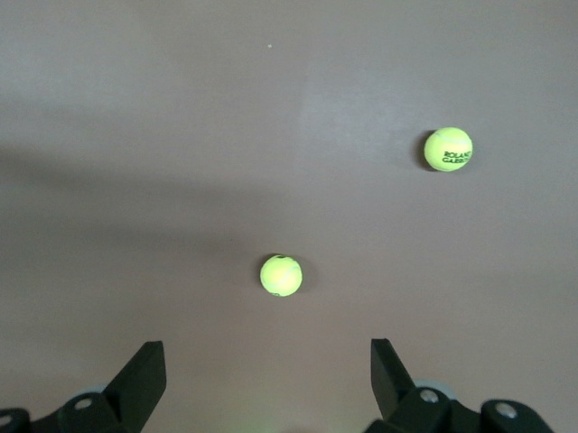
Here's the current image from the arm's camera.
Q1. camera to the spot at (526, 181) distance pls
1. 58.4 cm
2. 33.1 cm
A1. 1. 58.4 cm

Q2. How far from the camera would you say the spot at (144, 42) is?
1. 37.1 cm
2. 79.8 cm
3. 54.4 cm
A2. 3. 54.4 cm

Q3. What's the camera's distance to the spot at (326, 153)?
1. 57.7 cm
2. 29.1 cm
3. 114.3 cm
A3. 1. 57.7 cm

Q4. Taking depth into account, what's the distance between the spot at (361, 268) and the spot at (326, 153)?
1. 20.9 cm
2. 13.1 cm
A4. 1. 20.9 cm

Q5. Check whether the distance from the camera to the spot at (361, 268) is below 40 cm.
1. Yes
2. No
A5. 2. No

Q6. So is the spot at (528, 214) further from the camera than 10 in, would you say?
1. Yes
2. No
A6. 1. Yes

